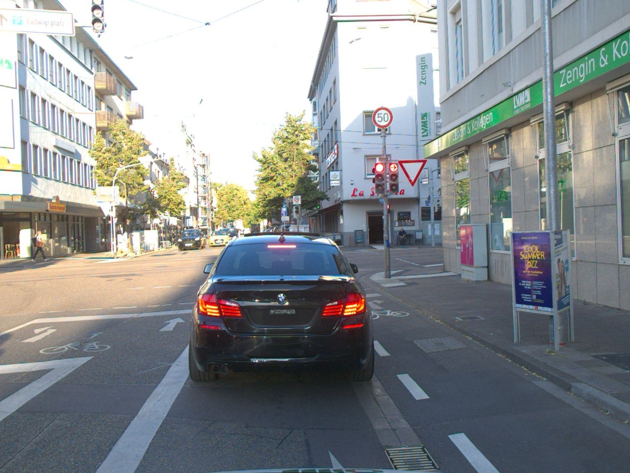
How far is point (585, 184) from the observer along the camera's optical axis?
10.8 meters

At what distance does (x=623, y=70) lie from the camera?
8.94m

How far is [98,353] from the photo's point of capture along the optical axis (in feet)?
26.4

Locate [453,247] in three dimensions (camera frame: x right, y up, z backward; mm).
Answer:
(3995, -312, -18497)

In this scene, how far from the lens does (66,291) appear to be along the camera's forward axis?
54.5 ft

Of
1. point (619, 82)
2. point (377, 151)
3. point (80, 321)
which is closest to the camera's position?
point (619, 82)

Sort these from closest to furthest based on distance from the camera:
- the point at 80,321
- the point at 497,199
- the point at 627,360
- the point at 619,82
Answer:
the point at 627,360
the point at 619,82
the point at 80,321
the point at 497,199

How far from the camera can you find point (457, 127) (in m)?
16.2

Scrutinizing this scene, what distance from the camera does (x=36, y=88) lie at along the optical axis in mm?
39091

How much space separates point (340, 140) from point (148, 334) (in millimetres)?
39269

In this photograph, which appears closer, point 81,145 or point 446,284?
point 446,284

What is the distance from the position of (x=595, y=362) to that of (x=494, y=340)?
5.07ft

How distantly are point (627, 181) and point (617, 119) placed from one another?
92cm

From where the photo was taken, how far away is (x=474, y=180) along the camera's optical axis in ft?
53.7

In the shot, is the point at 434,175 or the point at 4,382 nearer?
the point at 4,382

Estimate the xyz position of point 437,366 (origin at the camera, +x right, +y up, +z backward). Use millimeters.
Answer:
(1345, -1354, -7017)

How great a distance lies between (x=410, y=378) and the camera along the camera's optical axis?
21.6 feet

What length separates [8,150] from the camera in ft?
116

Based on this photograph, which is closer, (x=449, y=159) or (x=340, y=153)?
(x=449, y=159)

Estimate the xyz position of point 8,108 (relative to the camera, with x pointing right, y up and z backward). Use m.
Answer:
(-17.15, 6.80, -35.17)

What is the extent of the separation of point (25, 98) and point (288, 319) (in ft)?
121

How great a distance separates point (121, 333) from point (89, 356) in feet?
5.87

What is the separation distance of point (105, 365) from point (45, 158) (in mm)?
36541
